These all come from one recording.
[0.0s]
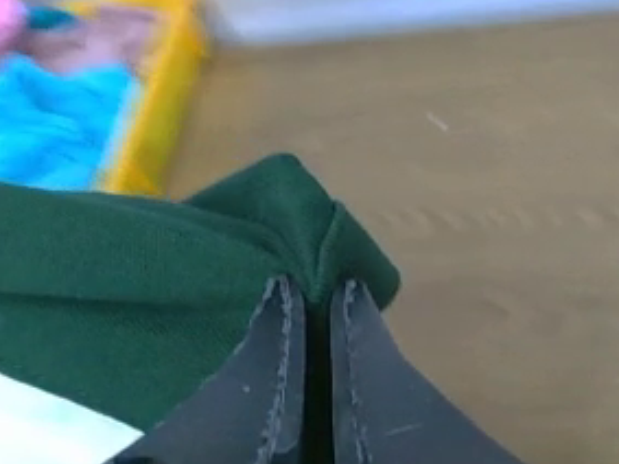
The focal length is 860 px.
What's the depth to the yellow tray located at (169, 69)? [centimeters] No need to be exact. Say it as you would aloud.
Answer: seventy-three centimetres
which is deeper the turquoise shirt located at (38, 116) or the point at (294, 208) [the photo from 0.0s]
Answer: the turquoise shirt located at (38, 116)
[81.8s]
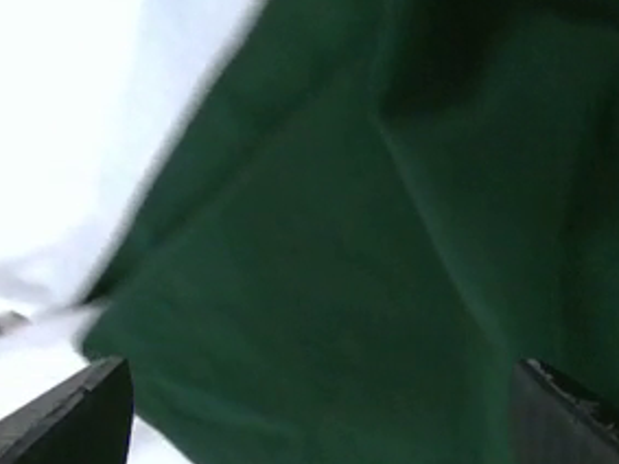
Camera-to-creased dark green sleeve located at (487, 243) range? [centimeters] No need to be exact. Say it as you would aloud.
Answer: nineteen centimetres
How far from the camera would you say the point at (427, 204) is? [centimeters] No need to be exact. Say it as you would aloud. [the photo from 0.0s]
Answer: fifty-nine centimetres
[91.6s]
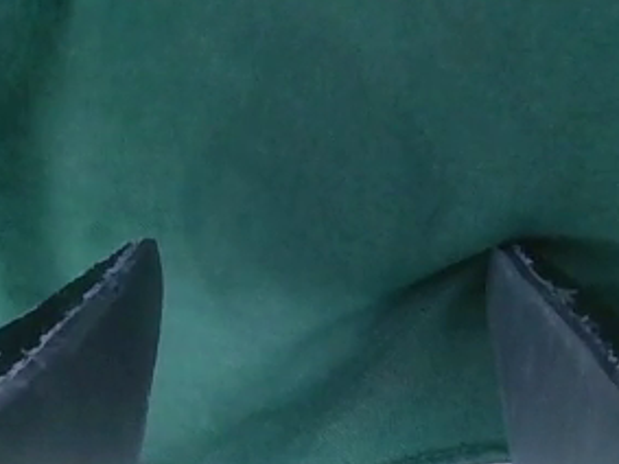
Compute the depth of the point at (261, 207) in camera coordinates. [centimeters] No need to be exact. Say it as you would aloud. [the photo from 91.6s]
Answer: seventeen centimetres
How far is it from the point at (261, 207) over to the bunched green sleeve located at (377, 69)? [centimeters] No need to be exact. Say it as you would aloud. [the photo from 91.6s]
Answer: four centimetres
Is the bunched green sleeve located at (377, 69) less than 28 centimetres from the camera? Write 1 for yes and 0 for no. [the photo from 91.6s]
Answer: 1
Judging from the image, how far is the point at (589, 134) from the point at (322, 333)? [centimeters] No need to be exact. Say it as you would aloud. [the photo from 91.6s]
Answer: seven centimetres
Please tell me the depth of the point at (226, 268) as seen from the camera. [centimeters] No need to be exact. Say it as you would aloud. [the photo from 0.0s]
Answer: fifteen centimetres
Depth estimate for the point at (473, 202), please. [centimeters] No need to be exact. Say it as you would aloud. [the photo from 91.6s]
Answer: sixteen centimetres
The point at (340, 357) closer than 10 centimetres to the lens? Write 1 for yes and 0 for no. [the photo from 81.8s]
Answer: 0
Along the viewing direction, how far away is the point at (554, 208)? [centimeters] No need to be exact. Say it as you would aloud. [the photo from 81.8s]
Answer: nineteen centimetres
